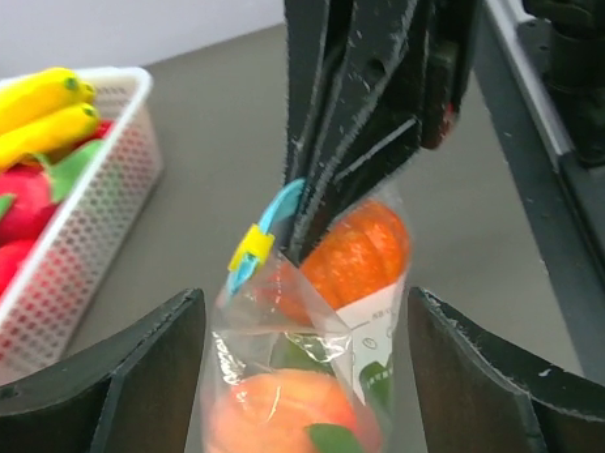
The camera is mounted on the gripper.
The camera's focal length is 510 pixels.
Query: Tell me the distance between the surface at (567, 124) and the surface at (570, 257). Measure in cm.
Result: That's roughly 12.1 centimetres.
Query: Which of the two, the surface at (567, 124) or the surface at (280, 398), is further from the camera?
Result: That's the surface at (567, 124).
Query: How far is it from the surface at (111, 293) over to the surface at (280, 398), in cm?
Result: Somewhere around 34.2 centimetres.
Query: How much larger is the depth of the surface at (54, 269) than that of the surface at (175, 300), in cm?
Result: Estimated 28.5 centimetres.
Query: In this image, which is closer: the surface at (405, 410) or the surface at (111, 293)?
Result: It looks like the surface at (405, 410) is nearer.
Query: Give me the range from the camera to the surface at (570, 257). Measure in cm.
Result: Somewhere near 37.8 centimetres.
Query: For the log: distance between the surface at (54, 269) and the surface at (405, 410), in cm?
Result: About 29.7 centimetres, straight-line.
